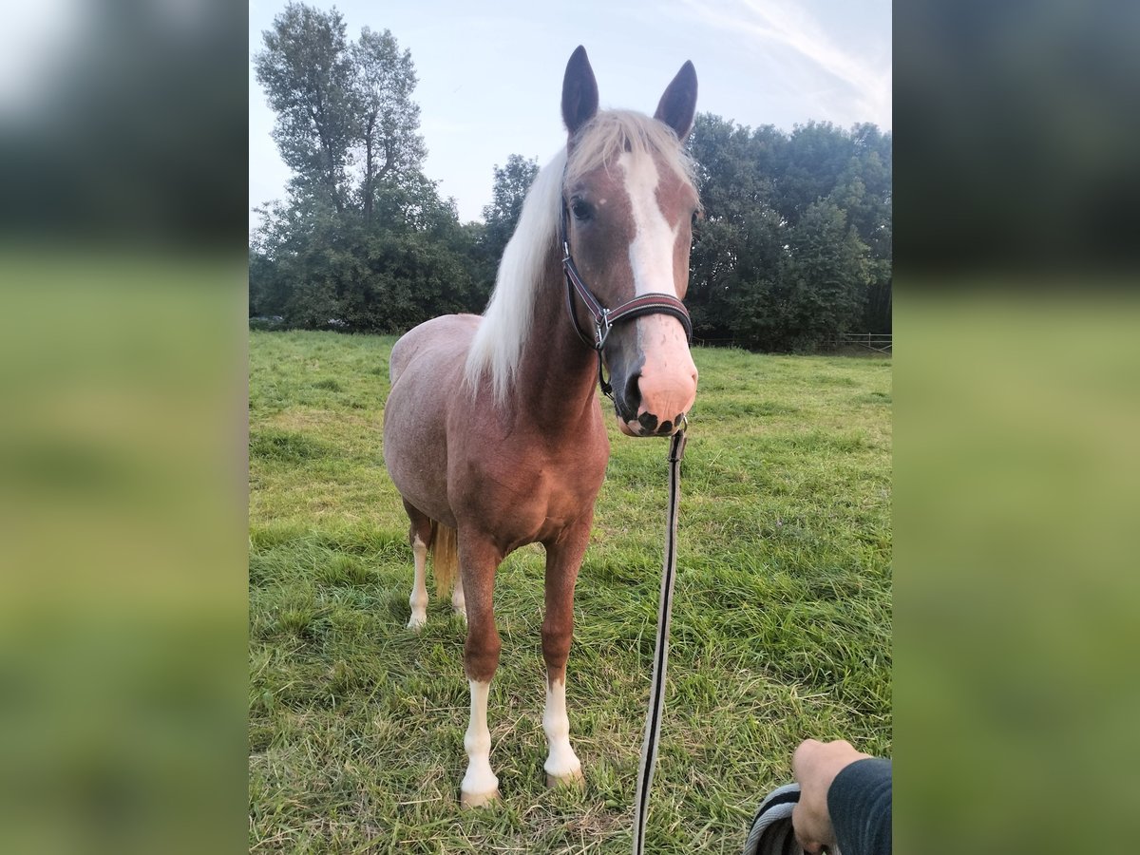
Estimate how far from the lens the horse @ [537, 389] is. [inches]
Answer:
68.6
